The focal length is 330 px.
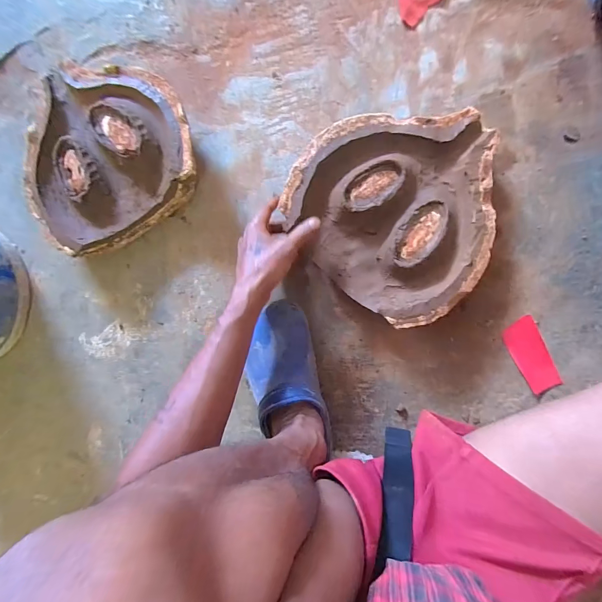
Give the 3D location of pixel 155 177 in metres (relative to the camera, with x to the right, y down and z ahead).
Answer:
(-0.209, -0.177, 0.474)

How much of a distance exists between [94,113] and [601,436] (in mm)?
739

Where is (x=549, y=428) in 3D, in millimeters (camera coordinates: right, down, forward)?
(280, 143, 371)

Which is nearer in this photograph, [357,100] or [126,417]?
[357,100]

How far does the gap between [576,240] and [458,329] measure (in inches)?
7.74

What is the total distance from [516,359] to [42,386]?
2.515 ft

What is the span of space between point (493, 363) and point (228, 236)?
443 millimetres

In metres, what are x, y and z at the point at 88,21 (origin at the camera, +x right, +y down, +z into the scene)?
(-0.330, -0.433, 0.511)

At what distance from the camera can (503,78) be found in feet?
1.48

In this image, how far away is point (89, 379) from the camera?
563 mm

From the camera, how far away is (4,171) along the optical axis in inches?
22.12

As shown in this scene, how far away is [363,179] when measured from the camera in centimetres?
43.3

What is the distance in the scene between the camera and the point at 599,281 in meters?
0.46

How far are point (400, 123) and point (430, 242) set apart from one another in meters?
0.16

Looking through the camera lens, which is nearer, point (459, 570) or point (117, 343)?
point (459, 570)

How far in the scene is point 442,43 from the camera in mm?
458

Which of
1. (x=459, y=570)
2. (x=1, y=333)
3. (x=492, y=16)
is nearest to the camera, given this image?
(x=459, y=570)

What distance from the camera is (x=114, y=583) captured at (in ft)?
0.31

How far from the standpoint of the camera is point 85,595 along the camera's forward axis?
92mm

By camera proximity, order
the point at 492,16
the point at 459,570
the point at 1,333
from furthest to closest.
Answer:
1. the point at 1,333
2. the point at 492,16
3. the point at 459,570

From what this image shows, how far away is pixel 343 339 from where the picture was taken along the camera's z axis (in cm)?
51.2

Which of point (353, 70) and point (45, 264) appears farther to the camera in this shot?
point (45, 264)

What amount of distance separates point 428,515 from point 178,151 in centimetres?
54.7
